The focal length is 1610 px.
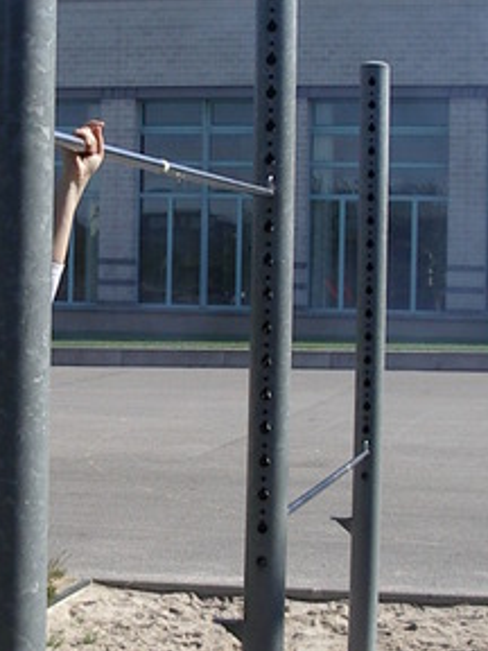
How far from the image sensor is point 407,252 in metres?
33.8

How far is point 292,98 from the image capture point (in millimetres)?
4926

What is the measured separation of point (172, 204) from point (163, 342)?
17.6 feet

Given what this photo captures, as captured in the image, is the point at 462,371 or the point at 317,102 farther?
the point at 317,102

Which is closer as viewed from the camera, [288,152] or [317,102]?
[288,152]

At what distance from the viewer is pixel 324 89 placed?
33.5 metres

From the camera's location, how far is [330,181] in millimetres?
34385

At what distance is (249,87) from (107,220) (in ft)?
13.8

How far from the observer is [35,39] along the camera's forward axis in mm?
2290

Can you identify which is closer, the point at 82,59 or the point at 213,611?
the point at 213,611

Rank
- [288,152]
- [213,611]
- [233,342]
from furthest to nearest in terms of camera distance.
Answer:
[233,342]
[213,611]
[288,152]

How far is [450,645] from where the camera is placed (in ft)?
22.6

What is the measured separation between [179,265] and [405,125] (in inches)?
223

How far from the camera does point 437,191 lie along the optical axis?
110 feet

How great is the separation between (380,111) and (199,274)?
28133 mm

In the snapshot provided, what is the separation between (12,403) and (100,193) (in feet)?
106

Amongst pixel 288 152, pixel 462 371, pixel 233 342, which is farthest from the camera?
pixel 233 342

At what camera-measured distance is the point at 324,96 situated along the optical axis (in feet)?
111

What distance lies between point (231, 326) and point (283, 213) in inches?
1139

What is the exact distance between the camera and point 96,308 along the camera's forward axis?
34.2m

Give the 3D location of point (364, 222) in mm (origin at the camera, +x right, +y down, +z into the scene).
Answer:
(497, -426, 6680)

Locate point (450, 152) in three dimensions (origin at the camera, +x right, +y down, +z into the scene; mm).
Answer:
(4224, -3551, 33235)

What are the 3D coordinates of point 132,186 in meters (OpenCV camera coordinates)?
(-2.39, -2.97, 34.16)
